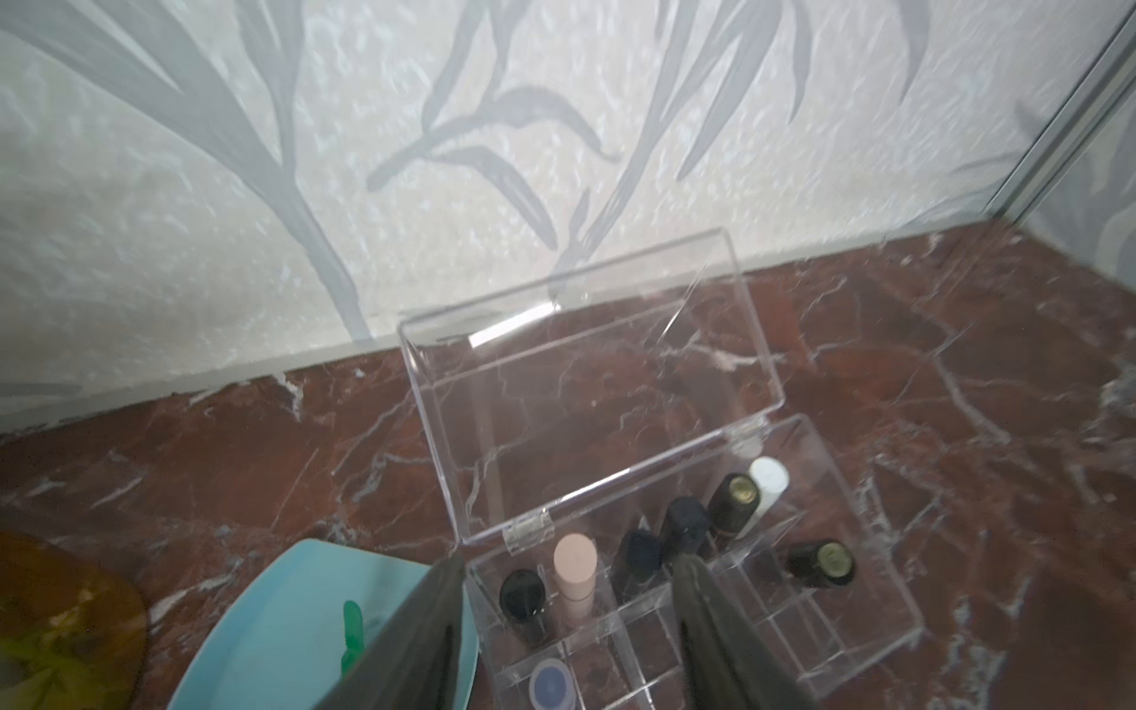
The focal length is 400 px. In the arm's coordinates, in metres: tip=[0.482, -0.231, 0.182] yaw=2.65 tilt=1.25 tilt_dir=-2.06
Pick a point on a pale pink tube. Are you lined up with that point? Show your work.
Pale pink tube: at (574, 574)
Going straight down, the gripper lands at: (568, 655)
Error right in the picture ≈ 0.003 m
Error up in the picture ≈ 0.023 m
Picture right, in the arm's axes = (cos(yaw), sin(yaw)) = (cos(2.65), sin(2.65)) = (-0.882, 0.472)
Picture up, in the arm's axes = (-sin(yaw), cos(yaw)) = (-0.472, -0.882)
Move = error right × picture right + error up × picture up = 0.003 × (-0.882, 0.472) + 0.023 × (-0.472, -0.882) = (-0.014, -0.019) m
New position = tip + move = (0.482, -0.231) + (-0.014, -0.019) = (0.468, -0.250) m
Distance to move = √((-0.014)² + (-0.019)²) = 0.024 m
Lined up (within 0.02 m)? 0.024 ≥ 0.02, so no
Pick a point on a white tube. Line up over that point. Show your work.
White tube: at (768, 484)
Going straight down, the gripper lands at: (568, 655)
Error right in the picture ≈ 0.107 m
Error up in the picture ≈ 0.070 m
Picture right, in the arm's axes = (cos(yaw), sin(yaw)) = (cos(2.65), sin(2.65)) = (-0.882, 0.472)
Picture up, in the arm's axes = (-sin(yaw), cos(yaw)) = (-0.472, -0.882)
Move = error right × picture right + error up × picture up = 0.107 × (-0.882, 0.472) + 0.070 × (-0.472, -0.882) = (-0.127, -0.011) m
New position = tip + move = (0.482, -0.231) + (-0.127, -0.011) = (0.355, -0.242) m
Distance to move = √((-0.127)² + (-0.011)²) = 0.127 m
Lined up before moving (within 0.02 m)? 0.127 ≥ 0.02, so no
